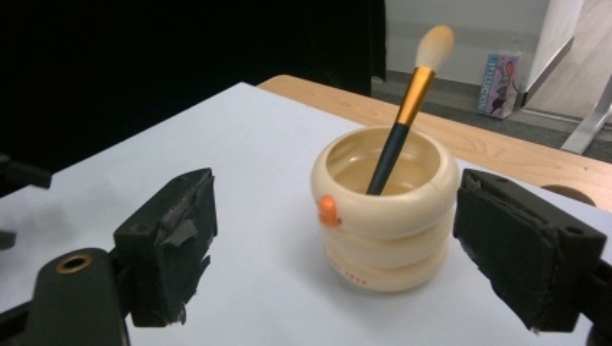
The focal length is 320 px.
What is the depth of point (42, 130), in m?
1.023
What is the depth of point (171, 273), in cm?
7.1
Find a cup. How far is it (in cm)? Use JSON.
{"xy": [386, 229], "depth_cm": 19.7}
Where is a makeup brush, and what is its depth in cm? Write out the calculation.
Location: (435, 49)
Edge pixels: (375, 168), (445, 26)
Span in the image = √((445 − 375)² + (168 − 26)²) = 158 px
Actual span ≈ 11.5 cm
Depth = focal length × actual span ÷ span in the image = 320 × 11.5 ÷ 158 = 23.3 cm
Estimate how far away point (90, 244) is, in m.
0.345
